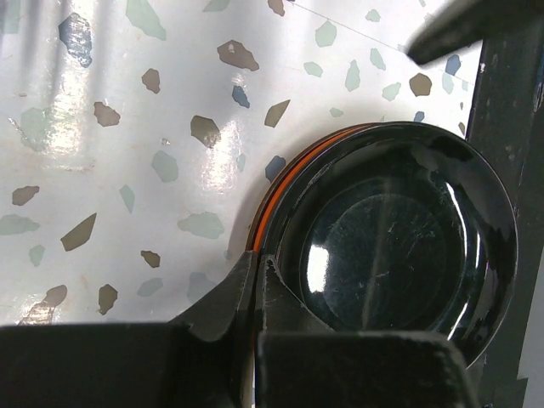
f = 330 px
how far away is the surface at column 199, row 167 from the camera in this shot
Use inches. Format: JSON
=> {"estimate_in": 6.1}
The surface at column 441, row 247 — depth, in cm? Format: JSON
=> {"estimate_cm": 19.8}
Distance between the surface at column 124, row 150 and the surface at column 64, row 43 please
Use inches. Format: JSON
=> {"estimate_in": 1.8}
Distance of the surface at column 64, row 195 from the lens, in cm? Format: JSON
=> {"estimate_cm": 13.4}
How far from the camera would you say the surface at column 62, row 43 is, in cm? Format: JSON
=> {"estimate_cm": 12.8}
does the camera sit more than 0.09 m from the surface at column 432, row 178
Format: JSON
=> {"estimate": true}
